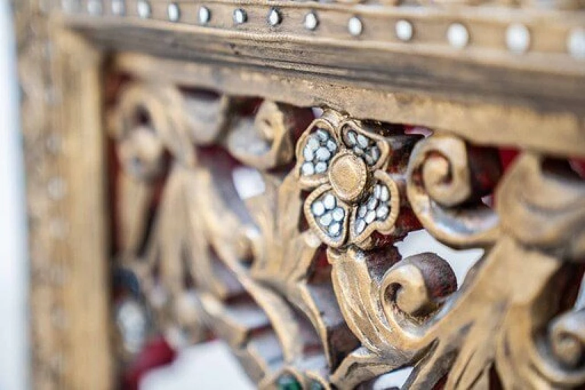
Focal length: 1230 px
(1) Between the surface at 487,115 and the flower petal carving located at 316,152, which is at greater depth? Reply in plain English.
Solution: The flower petal carving located at 316,152 sits farther back.
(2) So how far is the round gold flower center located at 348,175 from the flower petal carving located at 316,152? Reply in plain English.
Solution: approx 21 mm
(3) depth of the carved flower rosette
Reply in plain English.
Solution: Close to 426 mm.
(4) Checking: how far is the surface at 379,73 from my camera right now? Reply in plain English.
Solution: Close to 398 mm.
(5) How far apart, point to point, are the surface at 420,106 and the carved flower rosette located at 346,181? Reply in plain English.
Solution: They're about 44 mm apart.
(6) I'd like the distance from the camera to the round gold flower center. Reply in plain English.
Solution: Close to 424 mm.
